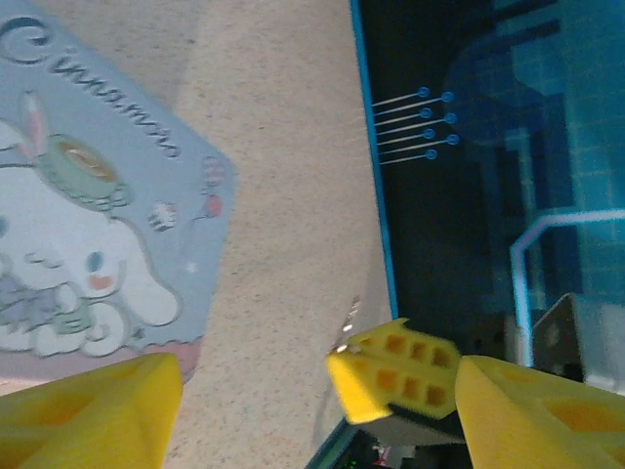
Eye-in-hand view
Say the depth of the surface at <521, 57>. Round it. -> 60 cm
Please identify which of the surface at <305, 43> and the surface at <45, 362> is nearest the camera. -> the surface at <45, 362>
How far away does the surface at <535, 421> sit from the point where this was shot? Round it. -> 6 cm
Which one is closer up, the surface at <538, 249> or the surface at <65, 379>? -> the surface at <65, 379>
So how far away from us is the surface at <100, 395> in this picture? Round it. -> 7 cm
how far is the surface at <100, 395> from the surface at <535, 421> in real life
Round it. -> 8 cm
